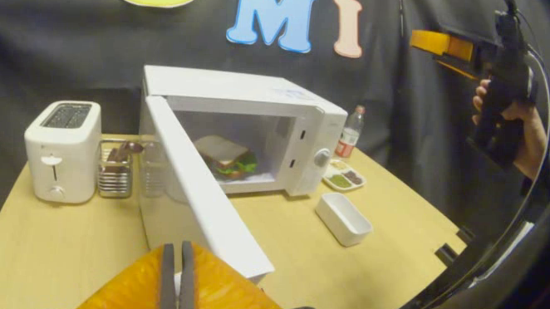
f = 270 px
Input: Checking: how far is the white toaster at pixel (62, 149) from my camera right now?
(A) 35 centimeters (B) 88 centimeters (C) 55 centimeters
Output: A
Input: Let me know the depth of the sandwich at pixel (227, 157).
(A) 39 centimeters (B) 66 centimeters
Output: B
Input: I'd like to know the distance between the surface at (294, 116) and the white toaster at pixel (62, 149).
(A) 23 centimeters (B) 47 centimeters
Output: B
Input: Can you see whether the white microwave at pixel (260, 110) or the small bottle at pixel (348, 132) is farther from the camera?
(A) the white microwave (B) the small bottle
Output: B
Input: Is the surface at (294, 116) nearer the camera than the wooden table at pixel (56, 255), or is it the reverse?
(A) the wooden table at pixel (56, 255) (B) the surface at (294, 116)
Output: A
